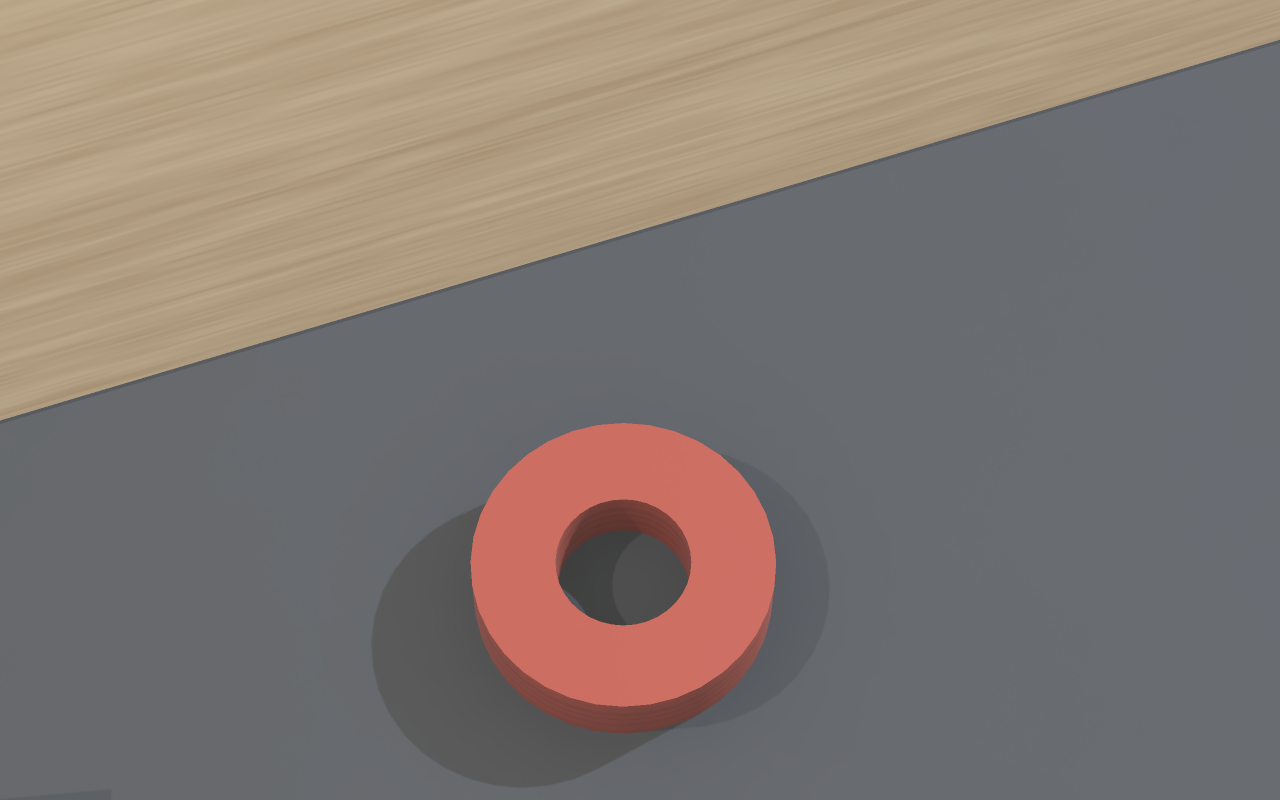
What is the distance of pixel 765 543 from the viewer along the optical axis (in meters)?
0.723

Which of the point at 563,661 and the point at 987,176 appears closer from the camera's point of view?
the point at 563,661

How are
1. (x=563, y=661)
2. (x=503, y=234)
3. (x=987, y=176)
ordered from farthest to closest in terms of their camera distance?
1. (x=503, y=234)
2. (x=987, y=176)
3. (x=563, y=661)

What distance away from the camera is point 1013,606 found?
0.737m

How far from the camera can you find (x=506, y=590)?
2.355 feet

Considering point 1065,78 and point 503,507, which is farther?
point 1065,78

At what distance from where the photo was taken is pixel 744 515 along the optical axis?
726mm

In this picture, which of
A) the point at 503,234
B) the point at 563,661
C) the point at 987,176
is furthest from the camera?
the point at 503,234

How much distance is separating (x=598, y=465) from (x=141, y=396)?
4.66 inches

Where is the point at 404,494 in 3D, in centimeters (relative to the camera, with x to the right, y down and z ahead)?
(-5.8, 2.3, 74.9)

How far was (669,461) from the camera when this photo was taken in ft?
2.402

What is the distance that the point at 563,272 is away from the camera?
0.775 meters

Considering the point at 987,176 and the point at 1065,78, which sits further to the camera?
the point at 1065,78

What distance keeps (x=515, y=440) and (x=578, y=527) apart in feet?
0.113

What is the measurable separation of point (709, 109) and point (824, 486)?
611 millimetres

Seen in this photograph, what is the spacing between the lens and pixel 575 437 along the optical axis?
0.735 m

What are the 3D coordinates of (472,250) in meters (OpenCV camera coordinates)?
(-0.076, -0.068, 1.386)

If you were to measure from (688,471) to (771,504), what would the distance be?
2.8cm

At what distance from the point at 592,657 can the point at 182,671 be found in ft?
0.327

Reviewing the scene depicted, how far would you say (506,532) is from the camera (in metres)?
0.724

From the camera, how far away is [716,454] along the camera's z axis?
733 millimetres

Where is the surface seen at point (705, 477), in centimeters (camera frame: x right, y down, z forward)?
(1.6, 1.8, 73.0)

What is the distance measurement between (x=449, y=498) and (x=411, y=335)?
4.6cm
